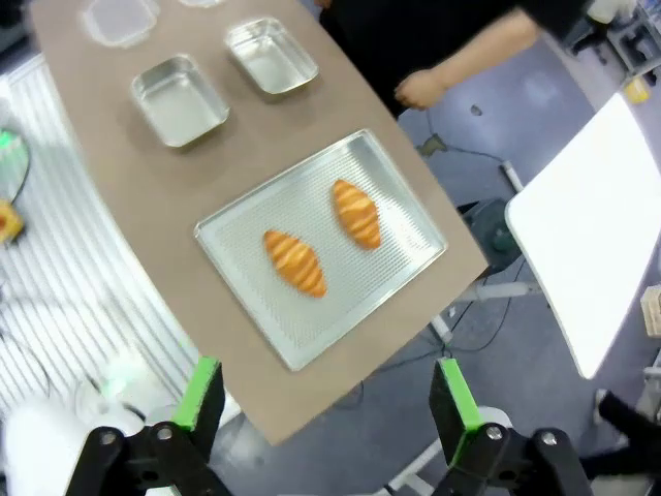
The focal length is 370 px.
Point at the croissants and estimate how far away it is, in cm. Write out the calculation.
Position in the image: (296, 261)
Opposite edges: (279, 231), (314, 297)
Apparent size = √((314 − 279)² + (297 − 231)²) = 75 px
Physical size ≈ 12.7 cm
Depth = focal length × physical size ÷ apparent size = 370 × 12.7 ÷ 75 = 62.7 cm
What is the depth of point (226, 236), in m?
0.63
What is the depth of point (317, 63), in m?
0.75
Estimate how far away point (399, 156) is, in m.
0.77
